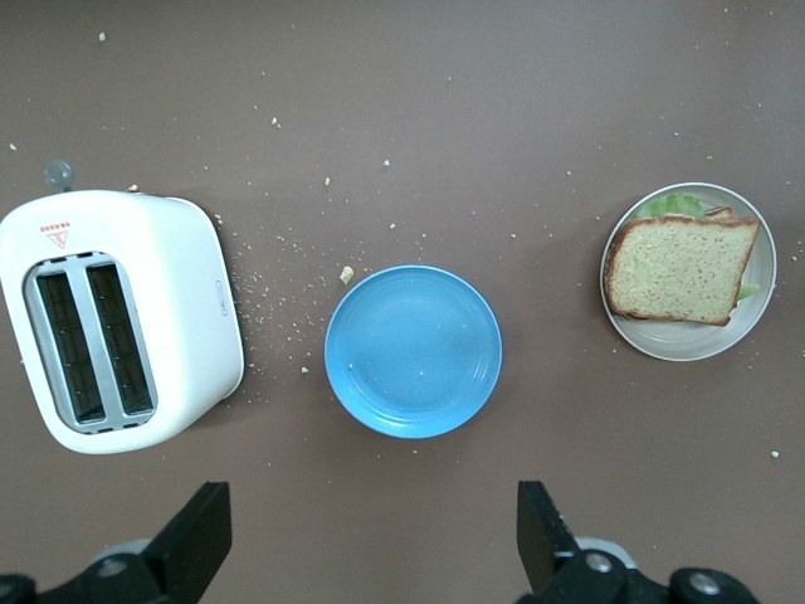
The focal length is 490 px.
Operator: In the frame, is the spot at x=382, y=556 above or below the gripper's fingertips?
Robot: Below.
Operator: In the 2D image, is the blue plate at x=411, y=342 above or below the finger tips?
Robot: Above.
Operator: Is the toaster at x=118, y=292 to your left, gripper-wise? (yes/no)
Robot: Yes.
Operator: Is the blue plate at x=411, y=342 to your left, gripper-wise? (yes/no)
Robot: No.
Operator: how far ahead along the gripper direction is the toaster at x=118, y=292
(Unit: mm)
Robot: Approx. 251mm.
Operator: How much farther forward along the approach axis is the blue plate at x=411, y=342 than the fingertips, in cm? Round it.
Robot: Approx. 40cm.
